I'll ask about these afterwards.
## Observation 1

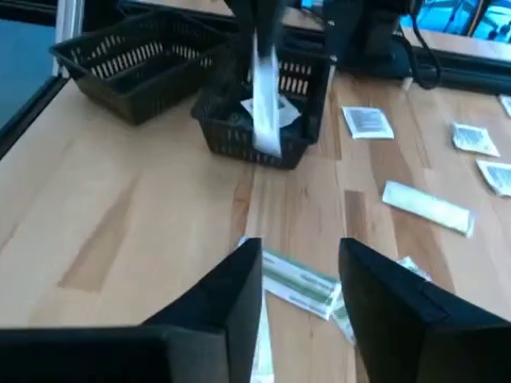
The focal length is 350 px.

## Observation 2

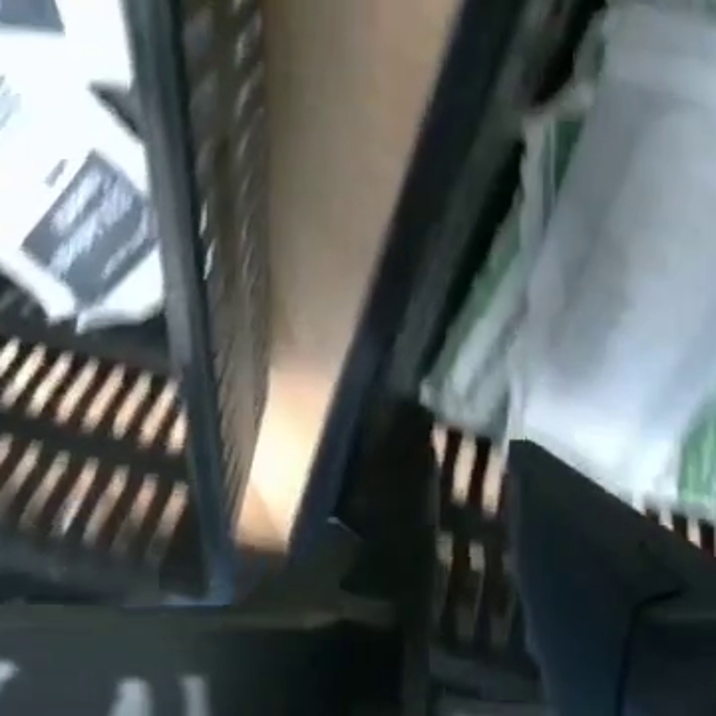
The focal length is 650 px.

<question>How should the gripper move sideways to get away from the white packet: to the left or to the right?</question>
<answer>right</answer>
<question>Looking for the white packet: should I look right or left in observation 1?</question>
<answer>right</answer>
